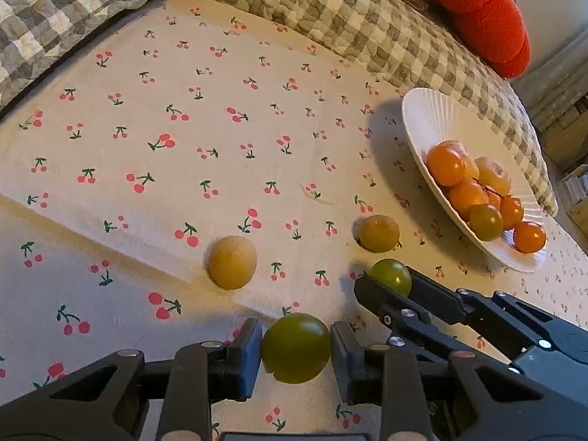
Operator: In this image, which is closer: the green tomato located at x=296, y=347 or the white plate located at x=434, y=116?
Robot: The green tomato
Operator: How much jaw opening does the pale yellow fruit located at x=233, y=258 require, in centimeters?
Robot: 2.6 cm
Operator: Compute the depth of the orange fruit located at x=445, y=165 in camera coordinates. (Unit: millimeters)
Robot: 299 mm
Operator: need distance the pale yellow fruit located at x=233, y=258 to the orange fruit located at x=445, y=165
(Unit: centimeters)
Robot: 20.2 cm
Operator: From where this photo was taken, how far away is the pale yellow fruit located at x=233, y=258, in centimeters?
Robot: 19.3 cm
